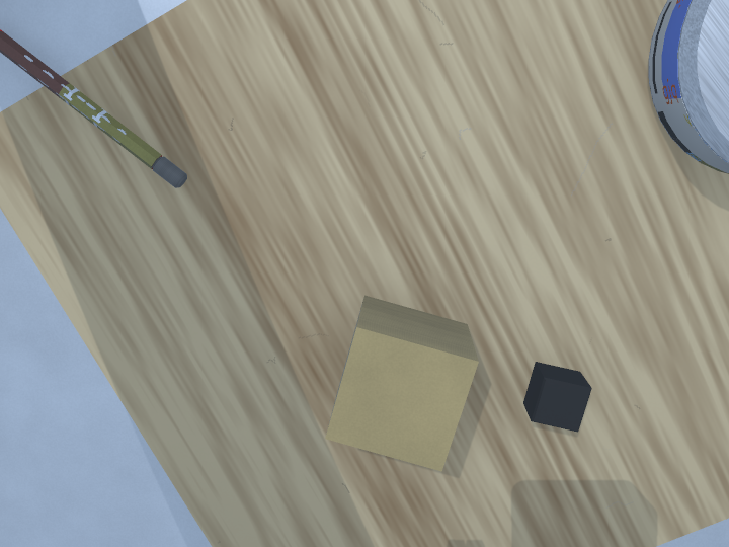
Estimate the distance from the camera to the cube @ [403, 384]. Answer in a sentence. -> The picture puts the cube @ [403, 384] at a depth of 22.7 centimeters.
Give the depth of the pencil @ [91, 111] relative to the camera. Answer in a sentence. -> The distance between the lens and the pencil @ [91, 111] is 24.9 centimeters.
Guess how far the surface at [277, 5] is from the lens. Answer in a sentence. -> The surface at [277, 5] is at a depth of 24.3 centimeters.
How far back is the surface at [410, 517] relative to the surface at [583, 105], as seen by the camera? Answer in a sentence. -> The surface at [410, 517] is more remote from the camera than the surface at [583, 105] by 4.2 centimeters.
